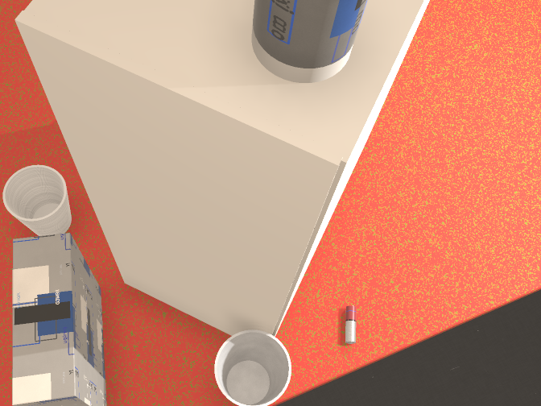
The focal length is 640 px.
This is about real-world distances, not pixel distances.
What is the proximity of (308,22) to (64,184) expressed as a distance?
22.91 inches

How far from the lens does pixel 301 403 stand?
65.35 inches

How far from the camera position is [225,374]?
0.828 m

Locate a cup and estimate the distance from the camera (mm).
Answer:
(253, 368), 853 mm

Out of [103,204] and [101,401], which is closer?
[103,204]

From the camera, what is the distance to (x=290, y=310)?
0.894 metres

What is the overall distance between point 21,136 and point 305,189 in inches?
27.19

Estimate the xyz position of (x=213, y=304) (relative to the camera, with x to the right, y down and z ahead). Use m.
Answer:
(-0.068, 0.122, 0.772)

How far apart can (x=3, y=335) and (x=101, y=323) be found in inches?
5.10

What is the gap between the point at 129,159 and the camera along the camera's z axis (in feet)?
1.642

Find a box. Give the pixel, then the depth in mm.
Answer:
(55, 325), 648 mm

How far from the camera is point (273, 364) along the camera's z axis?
2.675ft

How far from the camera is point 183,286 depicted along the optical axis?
2.492 feet

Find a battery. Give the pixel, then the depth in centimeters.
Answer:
[350, 325], 87.8 centimeters

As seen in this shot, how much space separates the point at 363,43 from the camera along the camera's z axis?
0.406 meters

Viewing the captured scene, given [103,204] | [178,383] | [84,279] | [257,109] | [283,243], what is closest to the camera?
[257,109]

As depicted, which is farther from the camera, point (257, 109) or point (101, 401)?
point (101, 401)

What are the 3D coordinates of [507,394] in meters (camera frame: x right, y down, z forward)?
(0.631, 0.509, 1.715)

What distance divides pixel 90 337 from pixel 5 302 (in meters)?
0.187

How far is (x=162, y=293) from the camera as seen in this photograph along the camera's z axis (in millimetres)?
842
